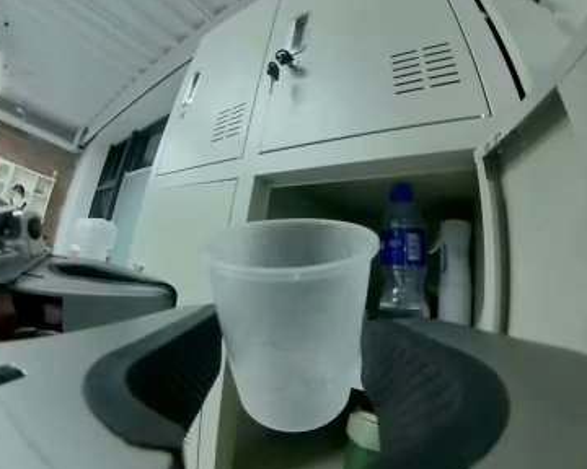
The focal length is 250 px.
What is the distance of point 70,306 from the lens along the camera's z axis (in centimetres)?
11.8

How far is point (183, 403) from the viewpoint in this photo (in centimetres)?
7.0

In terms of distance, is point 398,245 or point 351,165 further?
point 398,245

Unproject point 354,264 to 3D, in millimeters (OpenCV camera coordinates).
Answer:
(18, 9, 74)

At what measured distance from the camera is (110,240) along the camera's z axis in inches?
49.96

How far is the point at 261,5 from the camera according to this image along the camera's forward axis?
0.40m

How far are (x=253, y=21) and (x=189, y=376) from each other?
59.2 centimetres

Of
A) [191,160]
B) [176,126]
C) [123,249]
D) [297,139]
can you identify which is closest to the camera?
[297,139]

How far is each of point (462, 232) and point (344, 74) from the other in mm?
308

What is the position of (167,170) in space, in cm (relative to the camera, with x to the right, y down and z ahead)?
(-24.7, -11.9, 43.5)

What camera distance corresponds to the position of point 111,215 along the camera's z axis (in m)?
2.47

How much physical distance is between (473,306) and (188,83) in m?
0.73

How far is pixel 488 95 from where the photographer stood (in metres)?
0.17

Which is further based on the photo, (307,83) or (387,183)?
(387,183)

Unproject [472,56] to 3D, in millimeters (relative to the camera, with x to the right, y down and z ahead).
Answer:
(181, -169, 173)

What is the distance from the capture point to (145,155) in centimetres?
254.2

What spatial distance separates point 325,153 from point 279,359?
8.49 inches

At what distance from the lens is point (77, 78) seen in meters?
1.90

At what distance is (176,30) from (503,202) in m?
2.29

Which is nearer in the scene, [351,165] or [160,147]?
[351,165]

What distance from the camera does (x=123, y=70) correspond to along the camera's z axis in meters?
1.86

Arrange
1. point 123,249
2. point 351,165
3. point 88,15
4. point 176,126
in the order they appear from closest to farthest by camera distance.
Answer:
point 351,165, point 176,126, point 88,15, point 123,249

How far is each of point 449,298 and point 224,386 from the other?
34.3 centimetres
